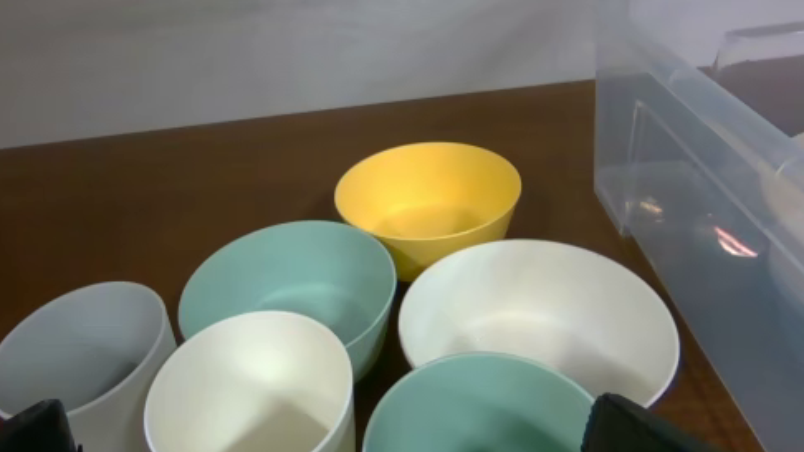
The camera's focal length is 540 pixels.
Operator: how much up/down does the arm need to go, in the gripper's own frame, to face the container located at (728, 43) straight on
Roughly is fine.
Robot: 32 mm up
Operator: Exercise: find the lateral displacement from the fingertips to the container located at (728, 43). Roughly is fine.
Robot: 257 mm right
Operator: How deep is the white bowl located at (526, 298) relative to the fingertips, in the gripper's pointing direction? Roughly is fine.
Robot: 180 mm
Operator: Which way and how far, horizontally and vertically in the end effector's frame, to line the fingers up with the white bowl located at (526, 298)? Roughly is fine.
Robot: 105 mm right / 88 mm down
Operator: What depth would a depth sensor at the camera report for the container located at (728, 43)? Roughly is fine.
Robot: 348 mm
